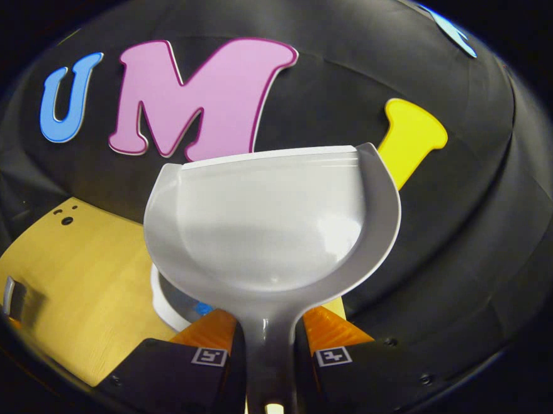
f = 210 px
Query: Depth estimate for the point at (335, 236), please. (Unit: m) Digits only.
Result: 0.157
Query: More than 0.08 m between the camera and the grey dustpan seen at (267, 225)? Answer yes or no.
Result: yes
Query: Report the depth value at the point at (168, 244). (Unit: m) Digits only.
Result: 0.148
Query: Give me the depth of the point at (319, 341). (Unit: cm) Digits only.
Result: 7.6
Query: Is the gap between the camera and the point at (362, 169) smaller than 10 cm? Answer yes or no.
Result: no
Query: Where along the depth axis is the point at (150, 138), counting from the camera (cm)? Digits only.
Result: 30.4
